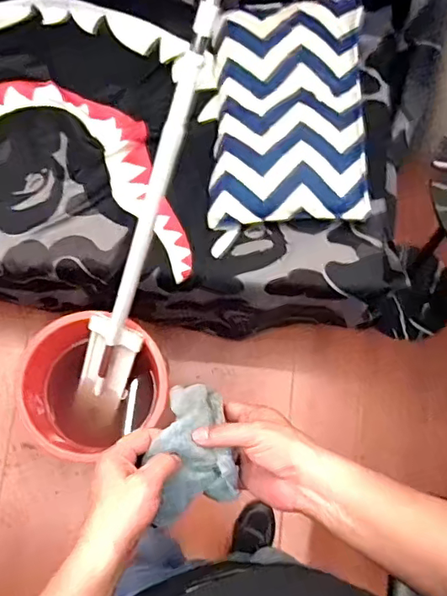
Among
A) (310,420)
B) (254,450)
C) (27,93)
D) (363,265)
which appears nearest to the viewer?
(254,450)

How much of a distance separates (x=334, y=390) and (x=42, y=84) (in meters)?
1.128

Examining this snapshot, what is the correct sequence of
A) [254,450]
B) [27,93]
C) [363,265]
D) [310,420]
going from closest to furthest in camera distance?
[254,450] < [363,265] < [27,93] < [310,420]

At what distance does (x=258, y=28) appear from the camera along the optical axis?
4.200 ft

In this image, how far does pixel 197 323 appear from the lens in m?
1.420

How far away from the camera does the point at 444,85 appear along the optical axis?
1.462 meters

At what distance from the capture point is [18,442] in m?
1.420

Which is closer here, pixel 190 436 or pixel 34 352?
pixel 190 436

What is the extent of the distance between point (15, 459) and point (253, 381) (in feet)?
2.412

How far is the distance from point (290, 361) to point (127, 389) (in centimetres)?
51.3

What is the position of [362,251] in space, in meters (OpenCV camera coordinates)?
(0.310, -0.097, 1.203)

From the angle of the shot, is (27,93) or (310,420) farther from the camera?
(310,420)

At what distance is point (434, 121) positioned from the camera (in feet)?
4.929

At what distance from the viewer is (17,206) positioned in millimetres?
1217

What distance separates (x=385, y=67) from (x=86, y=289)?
93.5 centimetres

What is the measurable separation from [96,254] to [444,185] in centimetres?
74.3

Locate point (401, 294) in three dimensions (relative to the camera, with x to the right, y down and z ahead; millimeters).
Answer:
(527, -1, 1588)

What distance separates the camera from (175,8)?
1.334 meters

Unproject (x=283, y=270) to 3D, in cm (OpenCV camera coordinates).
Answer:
(13.5, -5.8, 120.5)

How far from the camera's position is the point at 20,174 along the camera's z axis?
4.059 feet

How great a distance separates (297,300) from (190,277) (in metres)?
0.256

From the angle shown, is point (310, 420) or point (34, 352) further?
point (310, 420)

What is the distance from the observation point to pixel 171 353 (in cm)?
142.7
